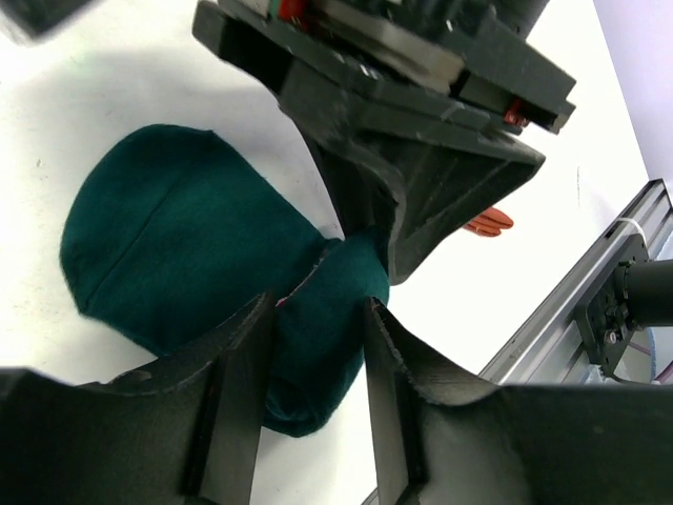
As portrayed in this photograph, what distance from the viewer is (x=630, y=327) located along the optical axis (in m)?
0.386

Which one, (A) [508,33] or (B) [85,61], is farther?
(B) [85,61]

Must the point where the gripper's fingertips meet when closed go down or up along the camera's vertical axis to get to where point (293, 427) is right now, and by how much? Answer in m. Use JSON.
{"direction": "down", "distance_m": 0.045}

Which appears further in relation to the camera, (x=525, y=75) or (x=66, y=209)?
(x=66, y=209)

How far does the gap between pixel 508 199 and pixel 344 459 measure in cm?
22.7

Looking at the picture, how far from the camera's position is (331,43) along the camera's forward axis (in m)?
0.086

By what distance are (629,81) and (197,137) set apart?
0.634 meters

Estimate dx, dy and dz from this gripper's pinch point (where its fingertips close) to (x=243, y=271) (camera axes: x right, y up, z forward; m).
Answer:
(-0.031, 0.011, 0.018)

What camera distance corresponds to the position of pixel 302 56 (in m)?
0.082

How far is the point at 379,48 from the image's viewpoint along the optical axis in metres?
0.077

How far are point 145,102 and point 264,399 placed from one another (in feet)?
0.399

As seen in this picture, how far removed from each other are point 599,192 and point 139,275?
467 millimetres

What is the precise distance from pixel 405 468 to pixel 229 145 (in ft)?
0.485

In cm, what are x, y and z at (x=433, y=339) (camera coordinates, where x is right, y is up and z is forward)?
(5.8, -4.9, 24.0)

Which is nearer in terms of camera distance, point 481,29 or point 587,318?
point 481,29

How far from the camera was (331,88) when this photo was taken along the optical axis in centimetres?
7.8

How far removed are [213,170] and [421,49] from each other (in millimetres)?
117

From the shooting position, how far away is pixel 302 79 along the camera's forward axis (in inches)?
3.26

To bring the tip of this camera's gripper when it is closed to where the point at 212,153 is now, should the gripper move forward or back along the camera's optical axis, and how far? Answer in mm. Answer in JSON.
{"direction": "forward", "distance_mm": 19}

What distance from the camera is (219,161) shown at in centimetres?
17.0

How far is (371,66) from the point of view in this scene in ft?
0.259

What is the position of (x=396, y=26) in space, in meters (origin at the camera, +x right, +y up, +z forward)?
(0.011, 0.041, 0.073)

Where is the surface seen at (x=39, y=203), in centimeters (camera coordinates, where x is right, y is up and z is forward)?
(-9.7, 1.7, 13.4)

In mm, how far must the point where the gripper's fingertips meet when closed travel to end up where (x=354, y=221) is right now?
47

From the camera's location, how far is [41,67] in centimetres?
14.0

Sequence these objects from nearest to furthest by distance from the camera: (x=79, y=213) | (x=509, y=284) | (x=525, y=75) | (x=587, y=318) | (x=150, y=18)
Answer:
(x=525, y=75) → (x=79, y=213) → (x=150, y=18) → (x=509, y=284) → (x=587, y=318)

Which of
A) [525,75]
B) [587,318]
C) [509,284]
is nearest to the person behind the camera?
[525,75]
